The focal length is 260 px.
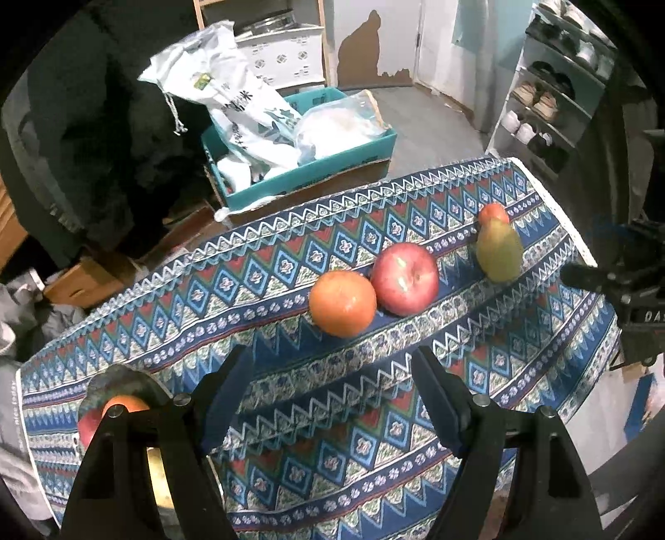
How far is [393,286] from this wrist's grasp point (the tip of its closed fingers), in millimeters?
113

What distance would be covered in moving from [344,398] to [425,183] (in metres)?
0.29

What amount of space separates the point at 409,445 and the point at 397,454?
0.56 inches

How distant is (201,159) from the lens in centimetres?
43.3

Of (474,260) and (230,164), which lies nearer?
(474,260)

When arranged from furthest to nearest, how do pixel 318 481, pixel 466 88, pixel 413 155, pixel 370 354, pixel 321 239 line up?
1. pixel 466 88
2. pixel 413 155
3. pixel 321 239
4. pixel 370 354
5. pixel 318 481

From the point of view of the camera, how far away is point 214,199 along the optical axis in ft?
2.04

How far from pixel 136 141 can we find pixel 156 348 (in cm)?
40.6

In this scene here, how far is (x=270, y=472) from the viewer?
174 millimetres

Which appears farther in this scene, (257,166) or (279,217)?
(257,166)

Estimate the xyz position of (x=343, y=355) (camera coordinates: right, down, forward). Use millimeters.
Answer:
(12, 75, 245)

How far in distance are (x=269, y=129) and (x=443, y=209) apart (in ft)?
1.06

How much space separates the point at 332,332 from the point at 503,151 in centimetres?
126.3

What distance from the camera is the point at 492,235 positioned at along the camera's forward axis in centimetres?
25.4

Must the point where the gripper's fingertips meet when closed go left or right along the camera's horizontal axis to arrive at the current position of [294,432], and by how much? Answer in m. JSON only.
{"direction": "left", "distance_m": 0.033}

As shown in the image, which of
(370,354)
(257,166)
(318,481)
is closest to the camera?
(318,481)

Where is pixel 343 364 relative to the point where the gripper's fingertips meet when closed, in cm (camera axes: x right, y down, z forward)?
(1.3, 4.8, 11.0)

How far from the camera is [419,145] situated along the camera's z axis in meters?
0.99

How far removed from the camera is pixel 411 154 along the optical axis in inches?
37.53

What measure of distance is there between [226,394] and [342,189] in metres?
0.45

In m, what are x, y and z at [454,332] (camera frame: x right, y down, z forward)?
(0.140, 0.059, 0.259)

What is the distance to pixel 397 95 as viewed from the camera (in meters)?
1.25

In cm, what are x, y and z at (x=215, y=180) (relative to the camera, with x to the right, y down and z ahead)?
(-21.1, -18.2, 40.7)

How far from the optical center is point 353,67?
113.8 centimetres

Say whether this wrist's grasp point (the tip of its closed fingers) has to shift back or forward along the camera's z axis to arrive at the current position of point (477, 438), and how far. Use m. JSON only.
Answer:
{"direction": "back", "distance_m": 0.078}

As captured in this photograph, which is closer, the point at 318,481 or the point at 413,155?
the point at 318,481

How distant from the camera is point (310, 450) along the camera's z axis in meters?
0.19
